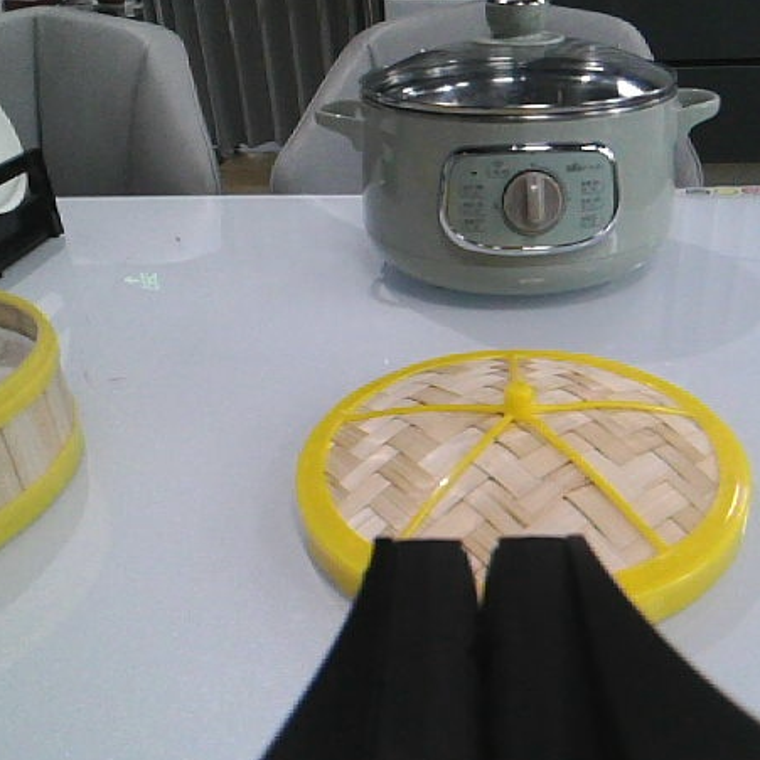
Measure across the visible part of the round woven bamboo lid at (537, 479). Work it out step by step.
True size ≈ 21.2 cm
Endpoints: (300, 458), (746, 499)
Size in pixels = sqrt((746 - 300)^2 + (499 - 458)^2) = 448 px
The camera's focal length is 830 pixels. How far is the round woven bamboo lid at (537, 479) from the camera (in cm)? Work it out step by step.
Depth = focal length * true size / size in pixels = 830 * 21.2 / 448 = 39.3 cm
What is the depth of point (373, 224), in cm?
63.1
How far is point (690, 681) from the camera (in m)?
0.08
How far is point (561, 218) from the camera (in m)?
0.56
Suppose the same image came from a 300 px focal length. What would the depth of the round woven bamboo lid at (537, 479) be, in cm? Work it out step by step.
Depth = focal length * true size / size in pixels = 300 * 21.2 / 448 = 14.2 cm
